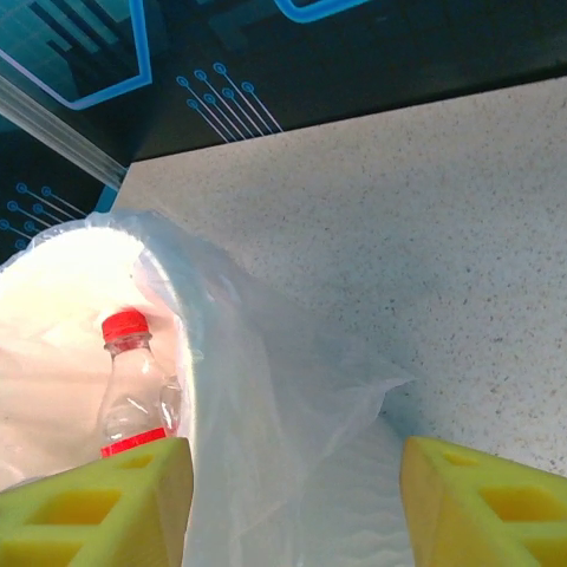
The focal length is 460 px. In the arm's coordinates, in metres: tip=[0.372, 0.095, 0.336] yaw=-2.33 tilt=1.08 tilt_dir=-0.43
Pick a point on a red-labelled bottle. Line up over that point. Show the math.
Red-labelled bottle: pixel (138, 412)
Where the gripper would land: (527, 529)
Error right in the picture ~ -0.179 m
Error up in the picture ~ 0.061 m
Picture right, in the arm's axes = (cos(yaw), sin(yaw)) = (cos(-2.33), sin(-2.33)) = (-0.688, -0.725)
Picture up, in the arm's axes = (-sin(yaw), cos(yaw)) = (0.725, -0.688)
Move = error right * picture right + error up * picture up = -0.179 * (-0.688, -0.725) + 0.061 * (0.725, -0.688) = (0.167, 0.088) m
Target = tip + move = (0.372, 0.095) + (0.167, 0.088) = (0.539, 0.183) m
Distance to move = sqrt(0.167**2 + 0.088**2) = 0.189 m
Already lined up (within 0.02 m)? 0.189 >= 0.02, so no
